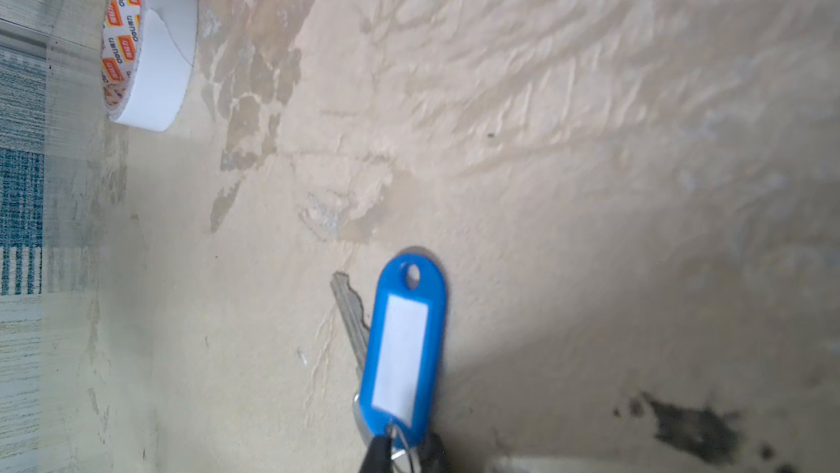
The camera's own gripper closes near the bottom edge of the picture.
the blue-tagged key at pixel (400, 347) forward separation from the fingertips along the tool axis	0.016 m.
